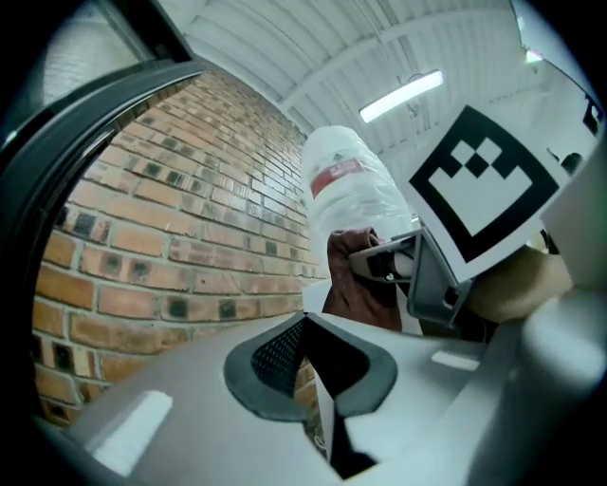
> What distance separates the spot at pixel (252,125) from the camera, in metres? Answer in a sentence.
The spot at pixel (252,125) is at a depth of 0.635 m.
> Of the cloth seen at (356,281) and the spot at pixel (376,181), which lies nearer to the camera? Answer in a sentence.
Of the cloth seen at (356,281) and the spot at pixel (376,181), the shallower in depth is the cloth seen at (356,281).
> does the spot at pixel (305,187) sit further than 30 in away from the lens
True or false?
False.
